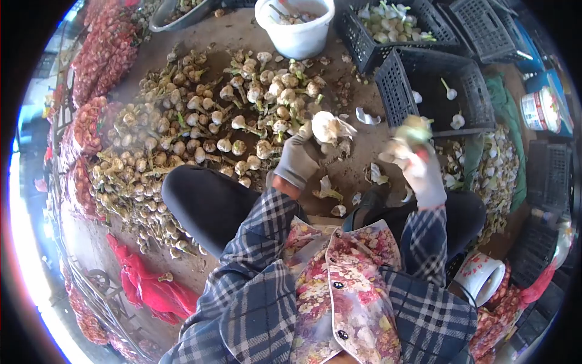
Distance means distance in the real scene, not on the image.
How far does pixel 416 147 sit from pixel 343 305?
260 millimetres

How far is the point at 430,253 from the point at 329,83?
0.666 meters

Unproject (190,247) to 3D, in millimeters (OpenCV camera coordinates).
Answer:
(-549, 311, 800)

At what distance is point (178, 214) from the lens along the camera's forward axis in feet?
1.107

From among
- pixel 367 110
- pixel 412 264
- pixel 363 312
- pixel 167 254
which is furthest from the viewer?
pixel 167 254

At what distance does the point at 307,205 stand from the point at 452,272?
2.146ft

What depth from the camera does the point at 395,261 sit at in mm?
369

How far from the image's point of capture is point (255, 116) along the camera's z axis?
0.692m

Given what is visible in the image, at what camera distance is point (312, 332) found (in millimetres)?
164

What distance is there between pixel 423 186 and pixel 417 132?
0.095 m

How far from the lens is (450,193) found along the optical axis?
0.343 m

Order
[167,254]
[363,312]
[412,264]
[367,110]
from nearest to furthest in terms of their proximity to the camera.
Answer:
[363,312] < [412,264] < [367,110] < [167,254]

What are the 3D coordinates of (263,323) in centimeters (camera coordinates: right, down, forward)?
(-3.5, 13.4, 14.5)

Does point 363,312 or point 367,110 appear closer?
point 363,312

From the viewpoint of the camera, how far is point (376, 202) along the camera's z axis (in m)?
0.604

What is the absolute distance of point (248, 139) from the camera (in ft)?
2.318

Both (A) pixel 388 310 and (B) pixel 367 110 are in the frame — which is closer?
(A) pixel 388 310

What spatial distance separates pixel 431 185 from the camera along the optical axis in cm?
26.8

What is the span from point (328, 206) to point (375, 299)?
51.2 cm

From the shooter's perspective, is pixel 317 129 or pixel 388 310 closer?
pixel 388 310

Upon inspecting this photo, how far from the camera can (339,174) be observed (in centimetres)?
69.4

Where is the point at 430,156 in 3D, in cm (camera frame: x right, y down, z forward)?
(22.7, -5.0, 26.3)

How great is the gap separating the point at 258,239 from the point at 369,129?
22.45 inches
